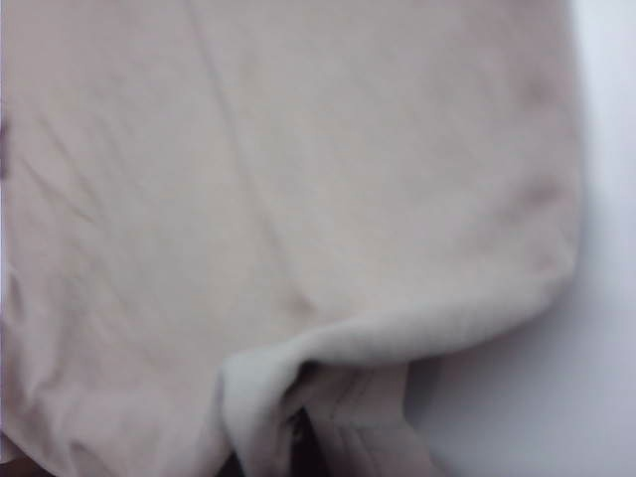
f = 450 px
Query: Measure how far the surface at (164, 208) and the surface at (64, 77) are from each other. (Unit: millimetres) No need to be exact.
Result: The Euclidean distance from the surface at (164, 208) to the surface at (64, 77) measures 172 mm.
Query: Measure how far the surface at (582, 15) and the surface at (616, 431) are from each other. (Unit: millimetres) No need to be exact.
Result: The Euclidean distance from the surface at (582, 15) to the surface at (616, 431) measures 105 mm.
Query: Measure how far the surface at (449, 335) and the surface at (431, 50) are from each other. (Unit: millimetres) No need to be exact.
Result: The Euclidean distance from the surface at (449, 335) to the surface at (431, 50) measures 90 mm.
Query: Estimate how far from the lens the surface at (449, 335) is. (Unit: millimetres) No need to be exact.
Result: Relative to the camera, the surface at (449, 335) sits at a depth of 137 mm.
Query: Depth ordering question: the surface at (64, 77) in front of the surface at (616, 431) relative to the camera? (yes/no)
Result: No
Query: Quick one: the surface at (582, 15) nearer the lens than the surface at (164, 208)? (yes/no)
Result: Yes
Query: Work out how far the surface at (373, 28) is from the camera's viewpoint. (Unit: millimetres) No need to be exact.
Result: From the lens, the surface at (373, 28) is about 158 mm away.
